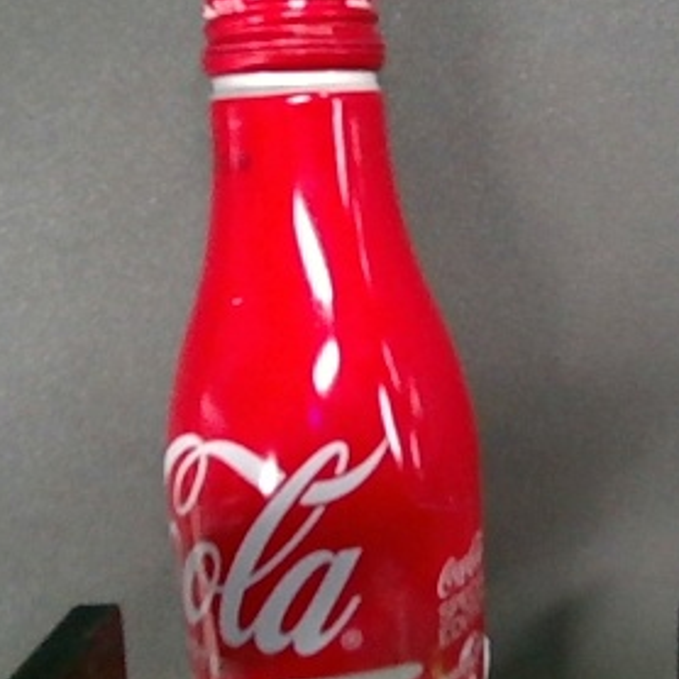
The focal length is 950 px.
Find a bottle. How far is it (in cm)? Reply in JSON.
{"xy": [318, 519], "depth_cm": 12.2}
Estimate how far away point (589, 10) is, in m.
0.17
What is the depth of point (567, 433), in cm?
18.5
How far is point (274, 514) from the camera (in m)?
0.12
